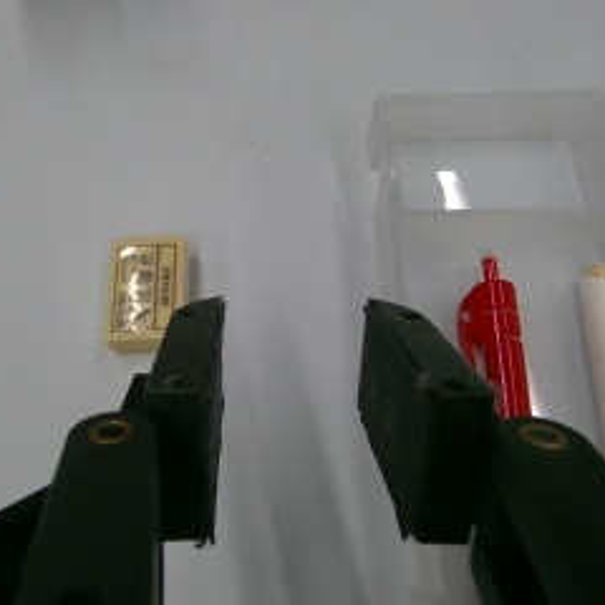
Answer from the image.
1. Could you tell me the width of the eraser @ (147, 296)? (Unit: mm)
23mm
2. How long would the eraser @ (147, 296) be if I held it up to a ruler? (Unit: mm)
34mm
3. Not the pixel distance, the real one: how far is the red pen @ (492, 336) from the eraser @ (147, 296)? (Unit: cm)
9.6cm
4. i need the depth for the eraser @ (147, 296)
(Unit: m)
0.157m
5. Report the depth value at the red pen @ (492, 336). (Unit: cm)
14.7cm
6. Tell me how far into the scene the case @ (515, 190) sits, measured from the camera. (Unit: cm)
17.7cm
